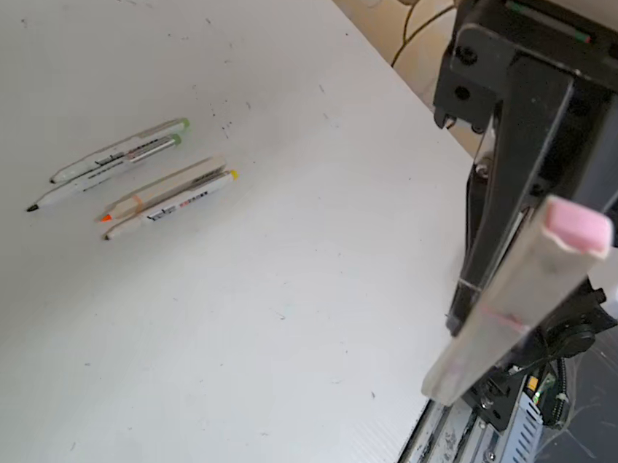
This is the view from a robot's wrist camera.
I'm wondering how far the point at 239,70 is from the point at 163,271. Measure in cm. ~25.8 centimetres
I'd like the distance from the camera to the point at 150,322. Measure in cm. Depth: 39.4 centimetres.
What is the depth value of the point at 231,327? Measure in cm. That's 41.8 centimetres.
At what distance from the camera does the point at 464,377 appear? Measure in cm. Roughly 15.8 centimetres.
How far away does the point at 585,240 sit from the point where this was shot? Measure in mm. Maybe 79 millimetres.
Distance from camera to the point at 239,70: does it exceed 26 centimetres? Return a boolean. true
